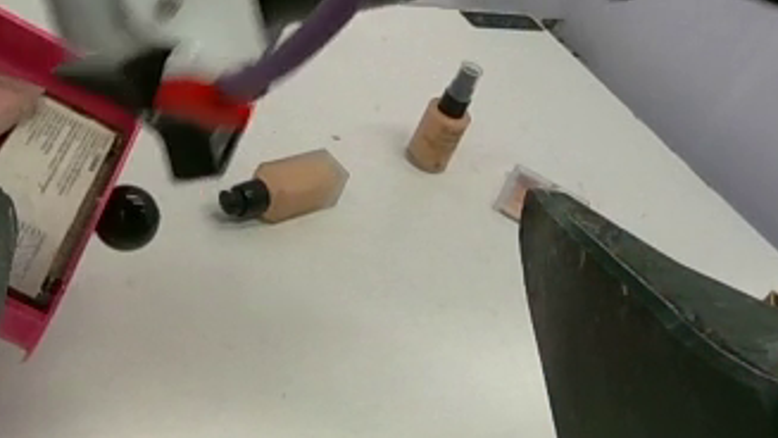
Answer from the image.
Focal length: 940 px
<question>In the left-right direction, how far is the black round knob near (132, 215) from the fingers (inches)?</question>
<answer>Left by 2.8 inches</answer>
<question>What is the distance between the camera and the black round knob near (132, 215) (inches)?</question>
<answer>Approx. 16.7 inches</answer>
